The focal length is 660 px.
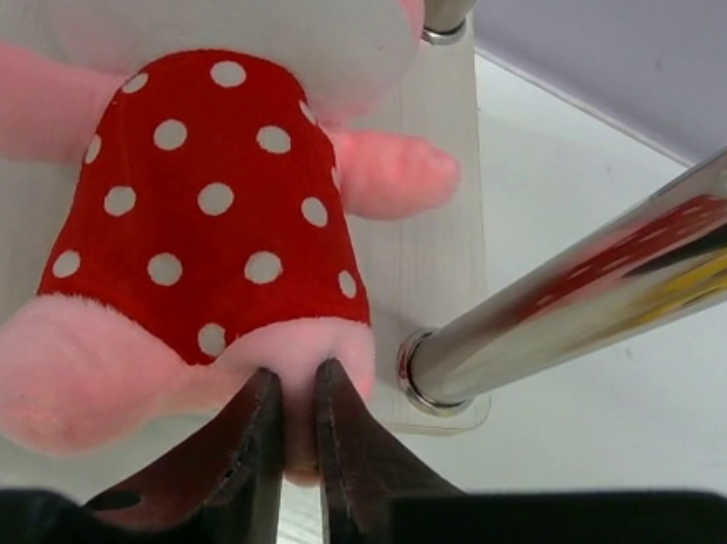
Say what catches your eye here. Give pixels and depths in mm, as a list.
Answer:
- red polka-dot shirt [204,188]: 144 mm
- shiny shelf leg [619,287]: 137 mm

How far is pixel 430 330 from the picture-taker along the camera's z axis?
0.754 ft

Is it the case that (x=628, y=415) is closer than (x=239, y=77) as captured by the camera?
No

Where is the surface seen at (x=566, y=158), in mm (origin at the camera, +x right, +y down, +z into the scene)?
(114, -64, 378)

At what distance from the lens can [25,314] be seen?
0.432 ft

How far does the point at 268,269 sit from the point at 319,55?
0.065 meters

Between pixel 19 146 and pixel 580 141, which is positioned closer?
pixel 19 146

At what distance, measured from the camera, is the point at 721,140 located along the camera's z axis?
1.354 ft

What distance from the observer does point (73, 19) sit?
16.2cm

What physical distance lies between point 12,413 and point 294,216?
7.1 centimetres

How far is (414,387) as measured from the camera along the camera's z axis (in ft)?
0.728

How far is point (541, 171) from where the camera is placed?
14.51 inches

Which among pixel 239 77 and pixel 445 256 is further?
pixel 445 256

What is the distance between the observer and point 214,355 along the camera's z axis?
0.136m

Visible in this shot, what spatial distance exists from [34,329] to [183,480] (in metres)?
0.065

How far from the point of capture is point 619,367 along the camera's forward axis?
34.0 cm

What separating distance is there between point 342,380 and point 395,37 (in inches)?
3.82

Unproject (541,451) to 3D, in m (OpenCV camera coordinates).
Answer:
(0.083, 0.084, 0.307)
